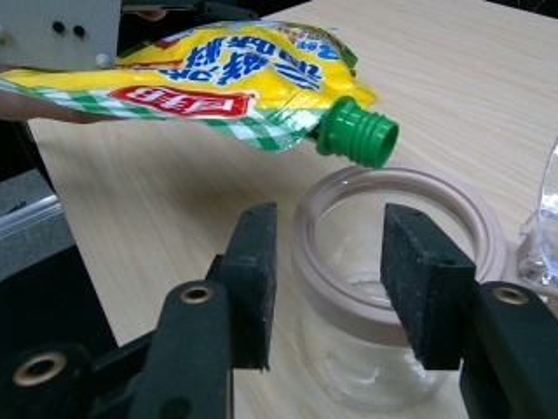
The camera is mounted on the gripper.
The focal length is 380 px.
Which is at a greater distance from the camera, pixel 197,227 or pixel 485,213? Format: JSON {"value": "pixel 197,227"}
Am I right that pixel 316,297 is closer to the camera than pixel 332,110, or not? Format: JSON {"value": false}
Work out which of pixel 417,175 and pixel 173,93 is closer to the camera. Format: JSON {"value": "pixel 173,93"}
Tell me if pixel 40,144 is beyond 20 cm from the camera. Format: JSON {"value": true}
